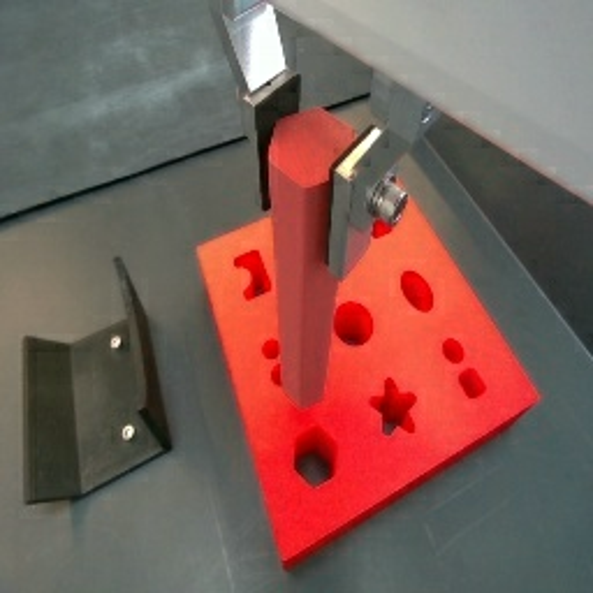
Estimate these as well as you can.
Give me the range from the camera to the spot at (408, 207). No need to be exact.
39 centimeters

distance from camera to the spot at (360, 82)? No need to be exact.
54 centimeters

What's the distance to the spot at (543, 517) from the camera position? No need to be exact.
30 centimeters

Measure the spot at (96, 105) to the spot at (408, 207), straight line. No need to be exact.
40 centimeters

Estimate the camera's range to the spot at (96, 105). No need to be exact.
45 centimeters

